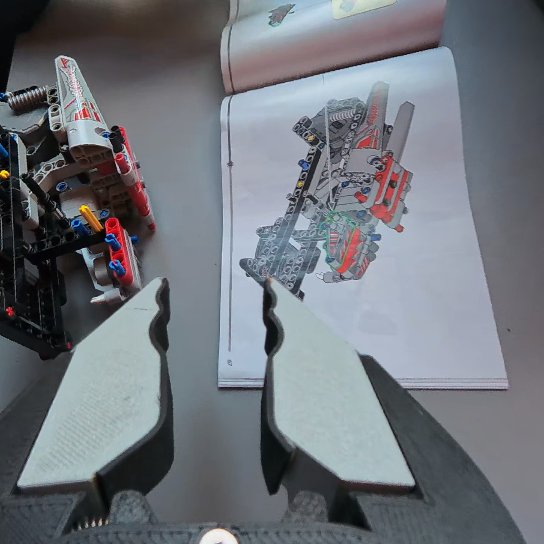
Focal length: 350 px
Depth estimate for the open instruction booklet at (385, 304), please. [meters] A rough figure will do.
0.18 meters

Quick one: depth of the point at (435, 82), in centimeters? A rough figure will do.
22 centimeters

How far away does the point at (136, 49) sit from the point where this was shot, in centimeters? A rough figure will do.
29 centimeters

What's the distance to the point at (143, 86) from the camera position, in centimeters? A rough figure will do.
27 centimeters

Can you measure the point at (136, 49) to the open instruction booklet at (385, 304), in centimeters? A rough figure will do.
28 centimeters

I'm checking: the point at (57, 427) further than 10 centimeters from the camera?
nope

